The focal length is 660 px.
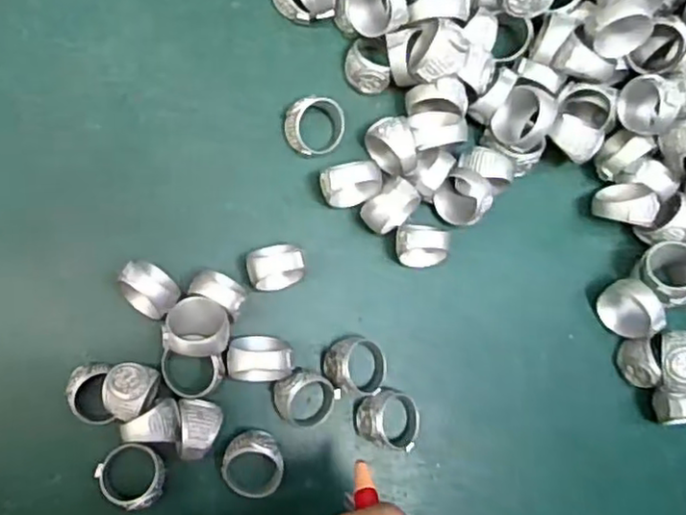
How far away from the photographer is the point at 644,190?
315 mm

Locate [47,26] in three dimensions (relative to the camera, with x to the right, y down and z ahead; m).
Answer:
(-0.132, -0.103, 0.281)

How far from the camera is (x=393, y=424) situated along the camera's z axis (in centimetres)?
29.7

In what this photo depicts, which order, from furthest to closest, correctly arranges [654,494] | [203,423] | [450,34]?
[654,494] > [450,34] > [203,423]

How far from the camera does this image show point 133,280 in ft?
0.836

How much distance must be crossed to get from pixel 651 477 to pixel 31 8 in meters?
0.354

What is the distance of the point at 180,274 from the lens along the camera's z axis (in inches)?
10.98

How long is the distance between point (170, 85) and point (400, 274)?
13.5cm

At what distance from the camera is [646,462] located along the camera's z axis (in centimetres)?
32.6

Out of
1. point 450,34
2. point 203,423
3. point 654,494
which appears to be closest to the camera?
point 203,423

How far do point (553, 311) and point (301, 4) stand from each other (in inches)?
7.19

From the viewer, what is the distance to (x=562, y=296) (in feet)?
1.066

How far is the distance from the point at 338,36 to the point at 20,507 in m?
0.247

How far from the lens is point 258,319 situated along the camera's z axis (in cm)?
28.5

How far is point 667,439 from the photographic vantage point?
0.329 meters

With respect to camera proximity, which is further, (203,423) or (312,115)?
(312,115)

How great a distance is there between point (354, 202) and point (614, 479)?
0.575 feet

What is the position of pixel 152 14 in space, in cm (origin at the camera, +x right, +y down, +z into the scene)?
(-8.7, -11.0, 29.4)

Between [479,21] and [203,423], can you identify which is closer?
[203,423]

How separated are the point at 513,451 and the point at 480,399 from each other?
2.8 cm

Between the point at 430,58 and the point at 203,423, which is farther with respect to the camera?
the point at 430,58

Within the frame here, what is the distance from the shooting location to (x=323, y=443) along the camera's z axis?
29.0cm

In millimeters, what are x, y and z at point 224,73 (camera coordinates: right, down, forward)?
(-55, -84, 299)
